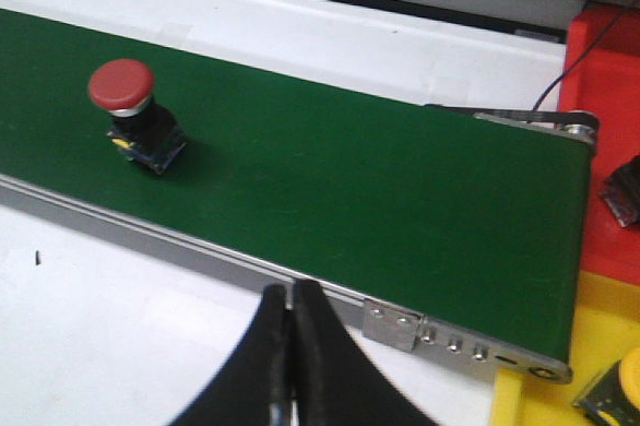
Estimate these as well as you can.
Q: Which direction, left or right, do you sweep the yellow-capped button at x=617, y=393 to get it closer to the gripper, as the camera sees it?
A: left
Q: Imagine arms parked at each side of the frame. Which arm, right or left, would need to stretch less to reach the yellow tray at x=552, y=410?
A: right
